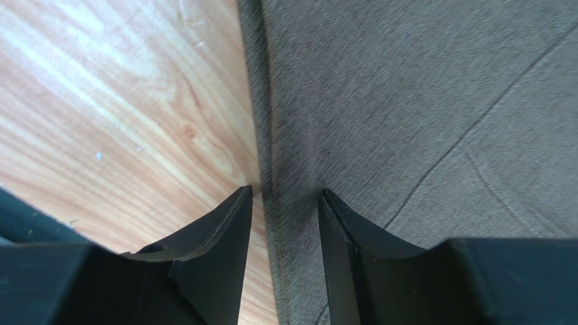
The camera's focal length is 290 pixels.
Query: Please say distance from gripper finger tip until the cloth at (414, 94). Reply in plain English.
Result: The straight-line distance between the gripper tips and the cloth at (414, 94) is 85 millimeters.
